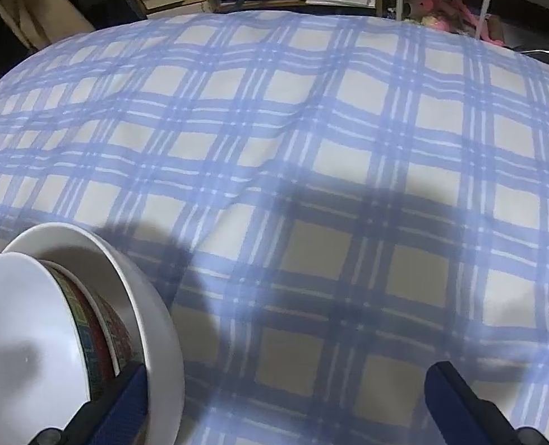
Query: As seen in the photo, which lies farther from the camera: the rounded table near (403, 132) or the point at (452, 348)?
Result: The rounded table near (403, 132) is farther.
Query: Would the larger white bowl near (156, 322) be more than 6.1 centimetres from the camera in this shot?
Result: yes
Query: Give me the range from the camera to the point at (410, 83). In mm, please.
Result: Its depth is about 203 millimetres.
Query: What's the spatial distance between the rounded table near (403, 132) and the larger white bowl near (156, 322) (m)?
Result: Best guess: 0.164 metres.
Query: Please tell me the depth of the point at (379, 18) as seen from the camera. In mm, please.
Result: About 254 millimetres from the camera.
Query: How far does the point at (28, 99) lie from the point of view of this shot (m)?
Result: The depth is 0.304 metres.
